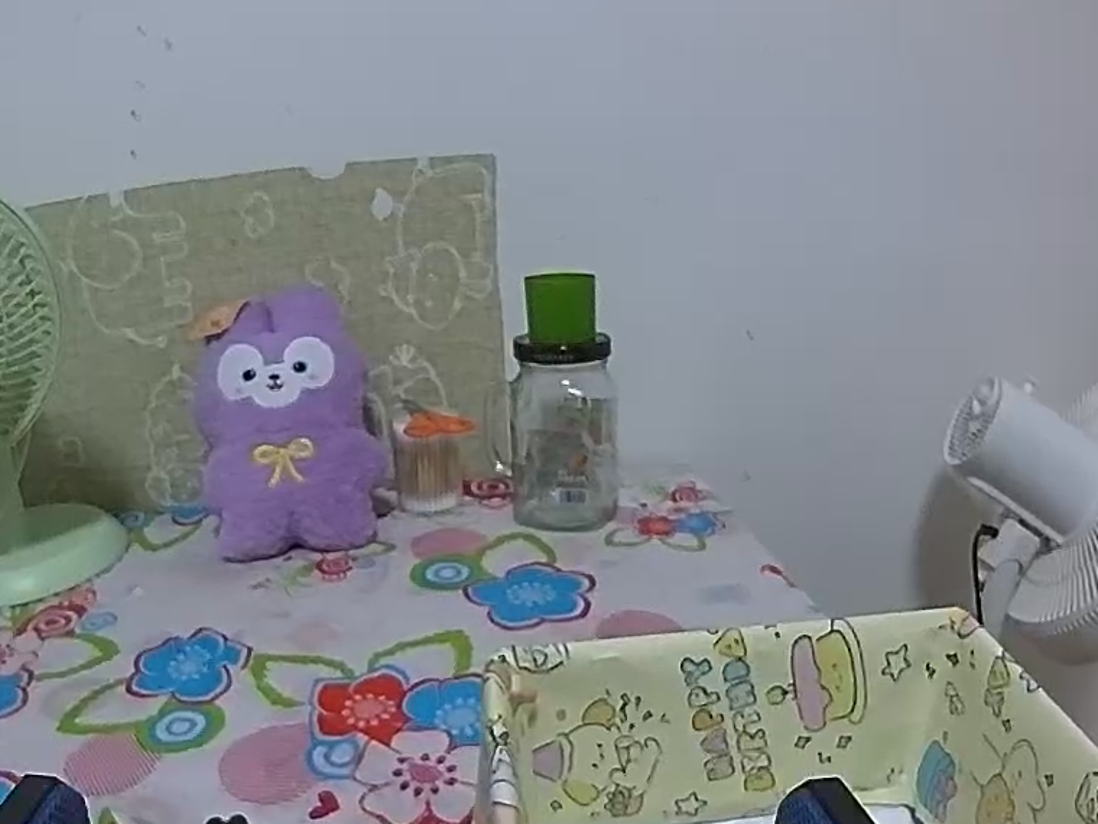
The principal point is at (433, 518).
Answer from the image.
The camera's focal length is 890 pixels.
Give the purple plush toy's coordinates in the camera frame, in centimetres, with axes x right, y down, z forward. (-9.7, -5.3, 64.1)
